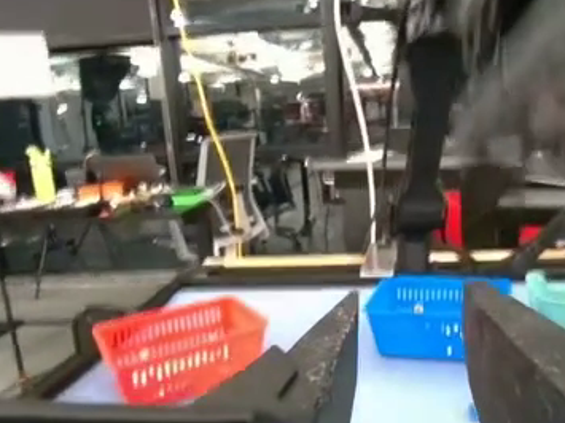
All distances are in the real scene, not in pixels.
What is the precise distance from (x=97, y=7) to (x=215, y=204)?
1735 mm

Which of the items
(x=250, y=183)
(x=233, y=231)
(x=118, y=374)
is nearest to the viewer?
(x=118, y=374)

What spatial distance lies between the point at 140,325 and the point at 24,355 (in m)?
2.463

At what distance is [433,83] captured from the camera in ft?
1.784

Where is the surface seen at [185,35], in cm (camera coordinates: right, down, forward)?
(-61.4, -113.6, 344.7)

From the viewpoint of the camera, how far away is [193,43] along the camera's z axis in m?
3.452

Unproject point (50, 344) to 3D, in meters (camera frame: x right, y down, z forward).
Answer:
(-1.181, 0.685, 2.810)

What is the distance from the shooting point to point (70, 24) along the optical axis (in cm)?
337.9

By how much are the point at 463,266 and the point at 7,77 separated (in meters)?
2.776

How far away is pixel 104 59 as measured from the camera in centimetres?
343.0

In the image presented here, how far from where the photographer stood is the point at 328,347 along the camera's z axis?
0.240ft

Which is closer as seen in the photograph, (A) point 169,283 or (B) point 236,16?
(A) point 169,283

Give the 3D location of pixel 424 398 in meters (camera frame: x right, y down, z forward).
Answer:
(0.130, 0.172, 0.458)

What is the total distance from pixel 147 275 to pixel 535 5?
378.3 cm

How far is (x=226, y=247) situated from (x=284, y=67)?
1.455 metres

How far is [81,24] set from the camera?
3377mm

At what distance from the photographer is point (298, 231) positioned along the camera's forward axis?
3.547 m

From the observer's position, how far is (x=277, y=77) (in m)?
3.451

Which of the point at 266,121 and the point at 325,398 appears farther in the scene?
the point at 266,121

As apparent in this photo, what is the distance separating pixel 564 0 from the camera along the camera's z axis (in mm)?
196

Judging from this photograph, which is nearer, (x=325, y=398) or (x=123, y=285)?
(x=325, y=398)

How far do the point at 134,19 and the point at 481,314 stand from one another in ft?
11.850

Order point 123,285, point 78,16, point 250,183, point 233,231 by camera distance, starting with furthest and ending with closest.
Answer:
point 123,285 > point 78,16 > point 250,183 > point 233,231
